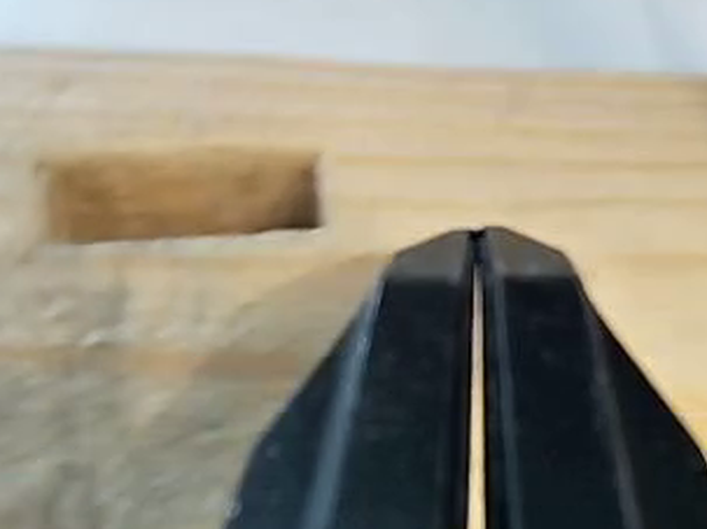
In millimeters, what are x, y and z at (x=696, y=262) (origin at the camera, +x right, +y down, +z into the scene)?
(61, 0, 120)

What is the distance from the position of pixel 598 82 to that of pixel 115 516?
10.8 cm

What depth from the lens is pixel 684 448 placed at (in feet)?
0.203

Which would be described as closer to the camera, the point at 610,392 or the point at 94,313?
the point at 610,392

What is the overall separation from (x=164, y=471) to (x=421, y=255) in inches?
1.64

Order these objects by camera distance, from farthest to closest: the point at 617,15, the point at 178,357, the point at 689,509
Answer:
the point at 617,15, the point at 178,357, the point at 689,509

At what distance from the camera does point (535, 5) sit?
0.558ft

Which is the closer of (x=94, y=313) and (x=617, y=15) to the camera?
(x=94, y=313)

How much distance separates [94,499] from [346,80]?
0.074 metres

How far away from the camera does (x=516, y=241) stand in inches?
3.66

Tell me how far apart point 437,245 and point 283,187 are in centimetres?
3.7

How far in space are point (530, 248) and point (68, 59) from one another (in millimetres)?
78

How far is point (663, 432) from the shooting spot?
63 millimetres

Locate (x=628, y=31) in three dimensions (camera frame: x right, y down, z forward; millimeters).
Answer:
(71, -61, 173)

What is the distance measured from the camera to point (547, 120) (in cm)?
12.7

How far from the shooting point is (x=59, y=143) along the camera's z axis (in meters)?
0.110

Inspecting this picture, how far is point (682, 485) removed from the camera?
0.060m

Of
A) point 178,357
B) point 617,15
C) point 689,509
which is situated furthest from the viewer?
point 617,15

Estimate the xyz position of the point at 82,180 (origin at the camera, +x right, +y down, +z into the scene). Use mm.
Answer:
(-40, -13, 113)

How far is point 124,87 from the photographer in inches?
4.55

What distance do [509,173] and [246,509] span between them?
0.077 metres

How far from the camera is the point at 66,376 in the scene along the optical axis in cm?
9.7

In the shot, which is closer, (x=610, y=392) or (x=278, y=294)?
(x=610, y=392)
